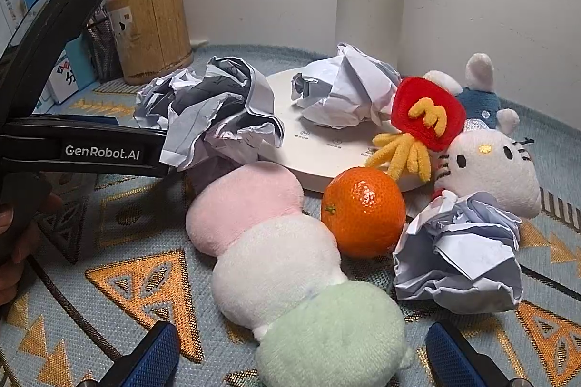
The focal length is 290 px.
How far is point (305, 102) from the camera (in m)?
0.16
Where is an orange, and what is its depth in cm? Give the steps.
Location: (363, 204)
Edges: (363, 167), (363, 257)
Apparent span = 257 - 167 = 90 px
True span ~ 3.8 cm
Distance from the camera = focal length * true span / apparent span = 290 * 3.8 / 90 = 12.2 cm
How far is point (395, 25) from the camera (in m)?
0.15
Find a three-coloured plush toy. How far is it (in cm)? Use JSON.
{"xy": [328, 333], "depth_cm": 8.7}
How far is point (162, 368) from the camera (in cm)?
9.4
